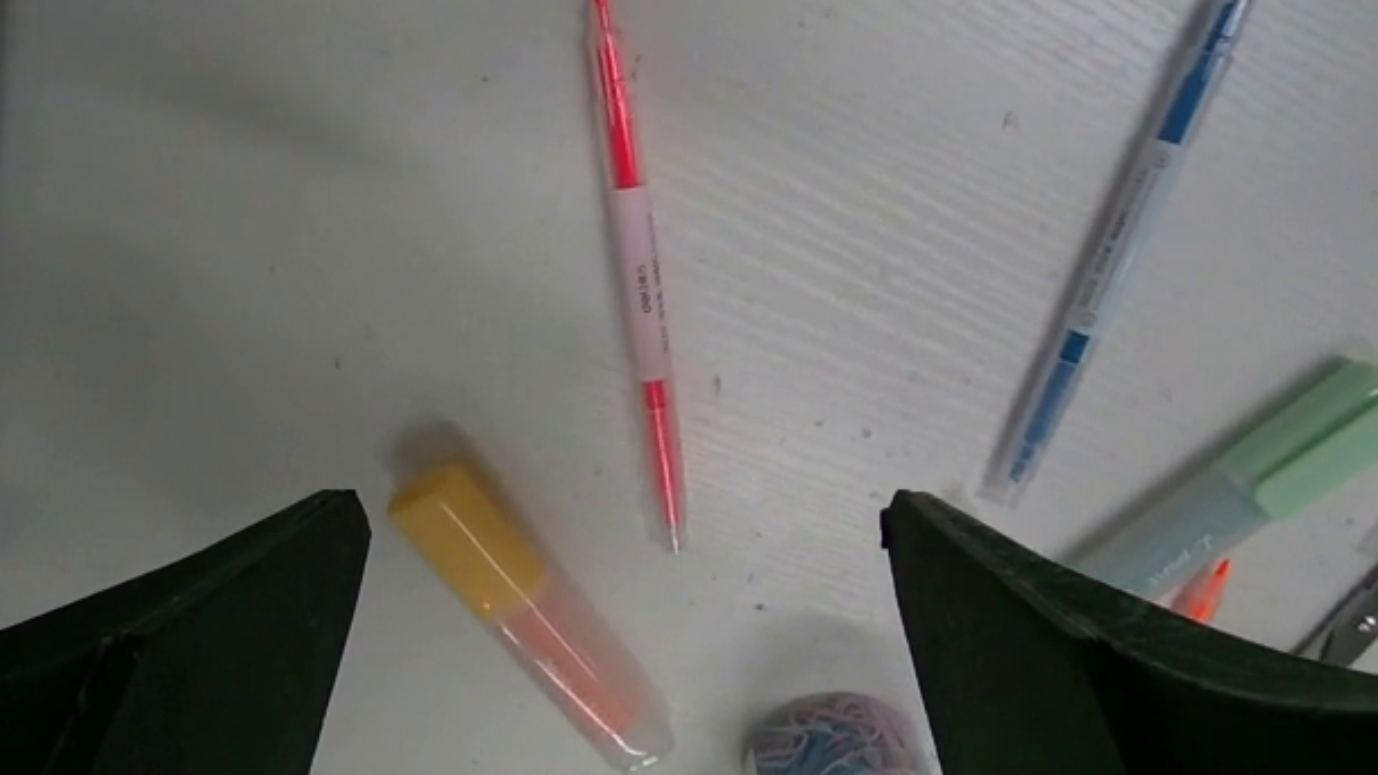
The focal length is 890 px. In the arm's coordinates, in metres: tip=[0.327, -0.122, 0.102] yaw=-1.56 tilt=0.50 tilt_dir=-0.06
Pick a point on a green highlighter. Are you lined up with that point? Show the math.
Green highlighter: at (1320, 443)
Spot straight below the gripper: (623, 349)
Gap right in the image ≈ 0.180 m
Gap up in the image ≈ -0.024 m
Image right, in the arm's axes = (cos(yaw), sin(yaw)) = (cos(-1.56), sin(-1.56)) = (0.011, -1.000)
Image up, in the arm's axes = (-sin(yaw), cos(yaw)) = (1.000, 0.011)
Move = gap right × image right + gap up × image up = 0.180 × (0.011, -1.000) + (-0.024) × (1.000, 0.011) = (-0.022, -0.180) m
Goal = tip + move = (0.327, -0.122) + (-0.022, -0.180) = (0.305, -0.302) m
Length of the move = √((-0.022)² + (-0.180)²) = 0.181 m
Lined up (within 0.02 m)? 0.181 ≥ 0.02, so no
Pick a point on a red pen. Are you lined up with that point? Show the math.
Red pen: at (640, 275)
Spot straight below the gripper: (623, 349)
Gap right in the image ≈ 0.004 m
Gap up in the image ≈ 0.019 m
Image right, in the arm's axes = (cos(yaw), sin(yaw)) = (cos(-1.56), sin(-1.56)) = (0.011, -1.000)
Image up, in the arm's axes = (-sin(yaw), cos(yaw)) = (1.000, 0.011)
Move = gap right × image right + gap up × image up = 0.004 × (0.011, -1.000) + 0.019 × (1.000, 0.011) = (0.019, -0.004) m
Goal = tip + move = (0.327, -0.122) + (0.019, -0.004) = (0.346, -0.126) m
Length of the move = √(0.019² + (-0.004)²) = 0.019 m
Lined up (within 0.02 m)? 0.019 < 0.02, so yes
